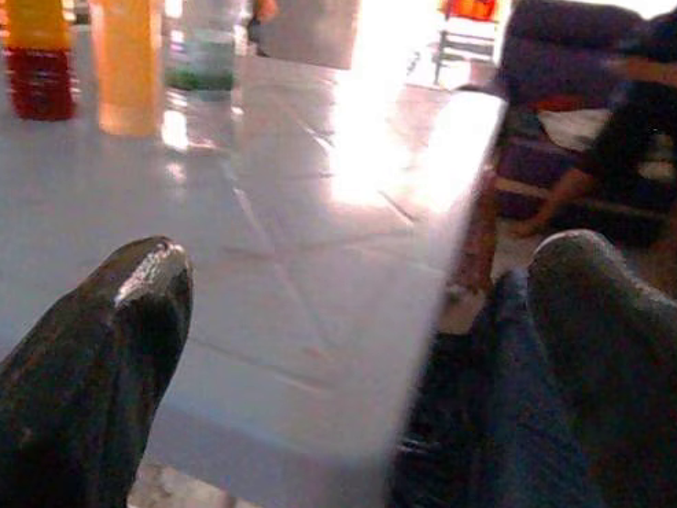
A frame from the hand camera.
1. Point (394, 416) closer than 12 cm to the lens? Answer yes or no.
no
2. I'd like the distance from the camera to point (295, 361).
I'd estimate 21.7 cm.
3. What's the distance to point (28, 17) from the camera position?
I'd say 43.4 cm.
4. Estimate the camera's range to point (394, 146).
It's roughly 51.2 cm from the lens.
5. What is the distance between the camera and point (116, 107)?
44.8 cm.
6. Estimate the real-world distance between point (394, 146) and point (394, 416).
About 35.4 cm apart.
